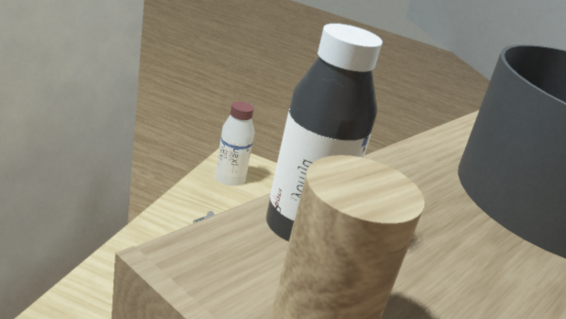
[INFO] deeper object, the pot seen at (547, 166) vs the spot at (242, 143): The spot at (242, 143).
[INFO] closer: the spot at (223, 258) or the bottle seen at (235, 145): The spot at (223, 258).
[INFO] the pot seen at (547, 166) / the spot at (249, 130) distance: 49 centimetres.
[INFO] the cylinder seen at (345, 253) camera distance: 23 centimetres.
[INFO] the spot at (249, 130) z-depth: 79 centimetres.
